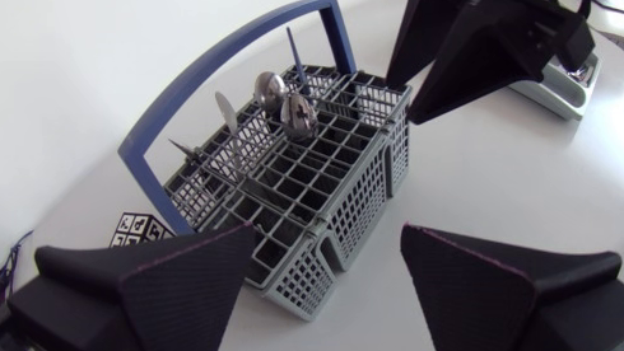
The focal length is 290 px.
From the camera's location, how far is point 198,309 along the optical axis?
0.068 metres

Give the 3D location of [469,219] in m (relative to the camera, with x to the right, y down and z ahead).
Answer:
(0.167, 0.049, 0.273)

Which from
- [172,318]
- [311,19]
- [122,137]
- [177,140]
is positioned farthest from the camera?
[311,19]

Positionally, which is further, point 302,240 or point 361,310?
point 361,310

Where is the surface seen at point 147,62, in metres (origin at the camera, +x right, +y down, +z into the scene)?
(-0.355, -0.233, 0.509)

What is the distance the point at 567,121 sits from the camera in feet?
1.009

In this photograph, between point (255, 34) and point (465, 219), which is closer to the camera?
point (255, 34)

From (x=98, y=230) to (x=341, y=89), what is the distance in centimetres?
46.2

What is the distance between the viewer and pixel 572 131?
0.294m

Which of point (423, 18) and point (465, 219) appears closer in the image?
point (423, 18)

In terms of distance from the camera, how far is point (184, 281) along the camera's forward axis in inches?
2.49

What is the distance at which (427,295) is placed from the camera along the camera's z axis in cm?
9.2

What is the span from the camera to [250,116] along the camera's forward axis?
0.270 metres

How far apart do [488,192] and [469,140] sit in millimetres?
84

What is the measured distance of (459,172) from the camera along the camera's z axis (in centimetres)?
31.3

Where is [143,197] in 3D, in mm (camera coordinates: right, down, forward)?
(-281, 40, 422)

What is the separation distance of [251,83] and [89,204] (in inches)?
16.58

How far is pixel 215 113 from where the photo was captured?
0.517 meters

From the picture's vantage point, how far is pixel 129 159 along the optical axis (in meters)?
0.132

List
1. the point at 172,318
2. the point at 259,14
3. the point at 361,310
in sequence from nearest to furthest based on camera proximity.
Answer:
the point at 172,318, the point at 361,310, the point at 259,14

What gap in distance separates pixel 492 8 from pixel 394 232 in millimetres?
234

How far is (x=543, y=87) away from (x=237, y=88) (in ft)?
1.822

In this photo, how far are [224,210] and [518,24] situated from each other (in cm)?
21.6
